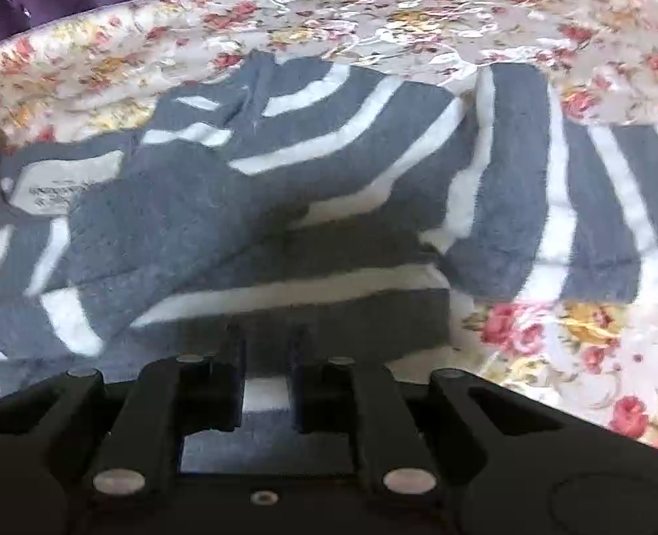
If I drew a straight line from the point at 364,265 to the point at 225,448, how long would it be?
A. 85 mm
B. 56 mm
A
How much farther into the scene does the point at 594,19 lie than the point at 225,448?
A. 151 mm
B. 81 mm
A
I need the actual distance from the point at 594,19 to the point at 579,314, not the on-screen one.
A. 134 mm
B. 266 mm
B
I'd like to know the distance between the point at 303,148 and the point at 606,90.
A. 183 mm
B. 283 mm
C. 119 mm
A
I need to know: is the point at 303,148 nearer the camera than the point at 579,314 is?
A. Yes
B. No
B
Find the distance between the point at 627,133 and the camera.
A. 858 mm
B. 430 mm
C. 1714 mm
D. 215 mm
D
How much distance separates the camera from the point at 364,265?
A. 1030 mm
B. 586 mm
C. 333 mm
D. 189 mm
D
